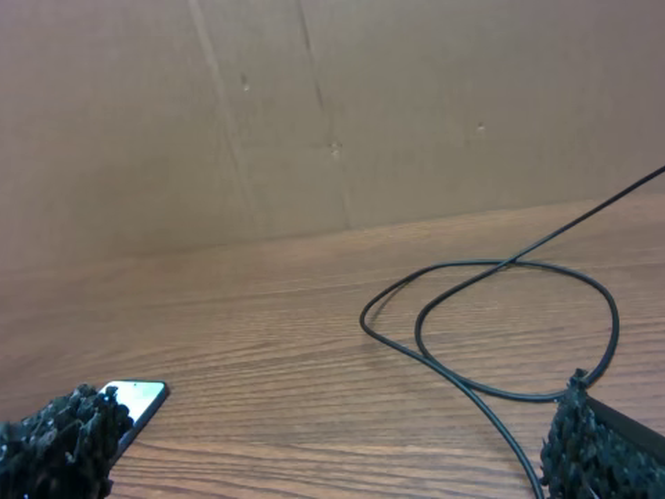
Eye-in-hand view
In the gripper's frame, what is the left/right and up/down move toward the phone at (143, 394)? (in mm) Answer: 179 millimeters to the left, 219 millimeters down.
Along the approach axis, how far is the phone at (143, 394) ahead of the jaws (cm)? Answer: Roughly 24 centimeters.
